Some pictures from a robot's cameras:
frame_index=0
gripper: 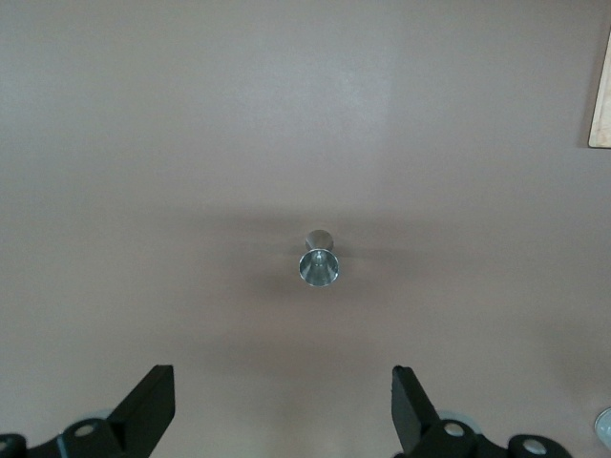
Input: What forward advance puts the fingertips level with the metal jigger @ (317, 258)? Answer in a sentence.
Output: Ignoring sideways offset, the metal jigger @ (317, 258) is ahead of the fingertips along the gripper's axis by 27.6 cm.
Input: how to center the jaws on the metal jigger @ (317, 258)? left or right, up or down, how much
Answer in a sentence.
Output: To line the gripper up with the metal jigger @ (317, 258), it should move 2.0 cm right and 0.7 cm up.
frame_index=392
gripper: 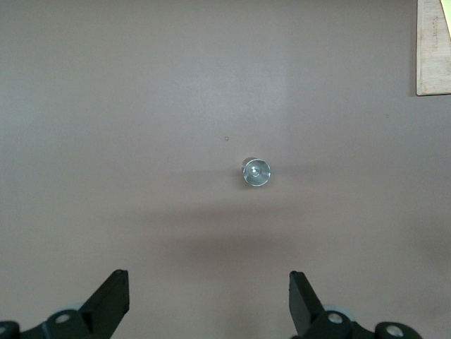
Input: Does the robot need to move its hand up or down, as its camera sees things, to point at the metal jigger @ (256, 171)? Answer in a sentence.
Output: As shown by the wrist cam, the gripper reaches the metal jigger @ (256, 171) in aim by moving up.
